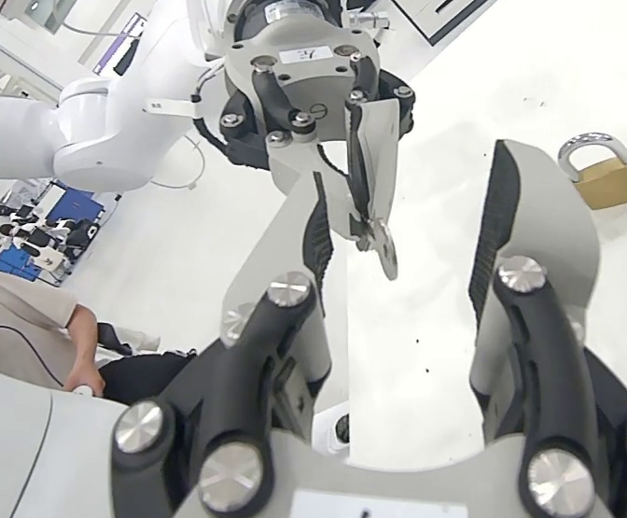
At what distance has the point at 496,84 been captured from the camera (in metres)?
0.40

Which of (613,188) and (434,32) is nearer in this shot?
(613,188)

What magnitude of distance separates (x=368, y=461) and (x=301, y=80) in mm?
266

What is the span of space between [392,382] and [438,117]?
279 mm

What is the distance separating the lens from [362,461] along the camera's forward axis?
34.0 cm

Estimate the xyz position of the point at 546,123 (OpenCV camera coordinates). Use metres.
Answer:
(0.188, -0.107, 0.324)

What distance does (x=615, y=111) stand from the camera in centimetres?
27.4

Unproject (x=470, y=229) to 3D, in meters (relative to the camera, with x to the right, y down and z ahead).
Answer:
(0.128, -0.024, 0.347)

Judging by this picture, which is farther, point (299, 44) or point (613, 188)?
point (613, 188)

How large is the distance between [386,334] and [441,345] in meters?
0.06

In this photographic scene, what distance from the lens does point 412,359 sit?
0.34m

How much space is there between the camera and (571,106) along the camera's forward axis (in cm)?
31.0

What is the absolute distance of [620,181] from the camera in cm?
23.4

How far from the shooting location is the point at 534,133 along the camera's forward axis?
333 mm

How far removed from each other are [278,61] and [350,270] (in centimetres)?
29.5

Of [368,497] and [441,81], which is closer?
[368,497]

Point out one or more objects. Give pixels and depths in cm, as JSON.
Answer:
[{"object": "brass padlock", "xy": [617, 175], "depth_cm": 23.2}]

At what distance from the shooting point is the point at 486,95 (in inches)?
16.01
